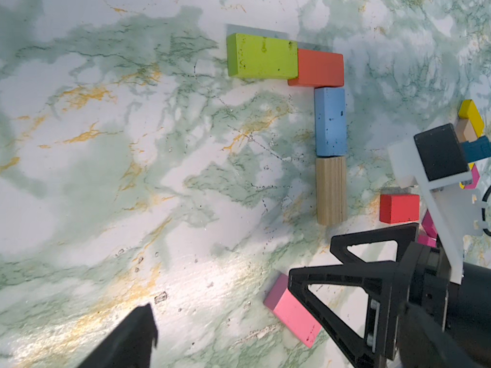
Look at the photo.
What gripper opening do I need for the orange block at (321, 68)? Report lengths in cm.
=> 3.1 cm
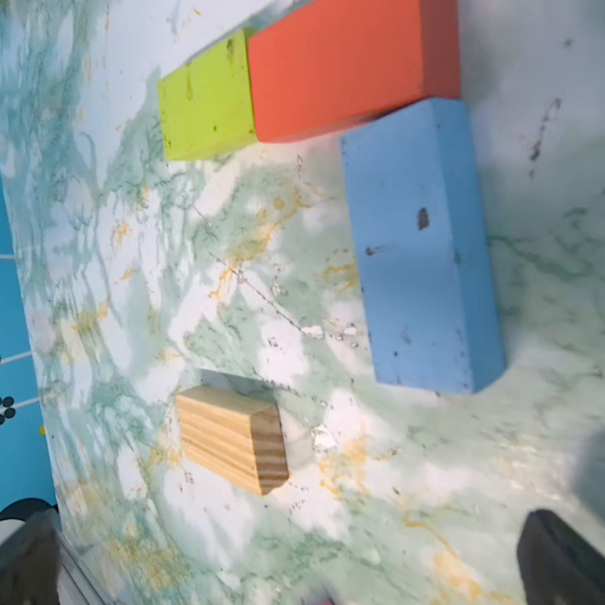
What gripper opening do I need for the blue block at (412, 190)? Report lengths in cm.
=> 2.9 cm
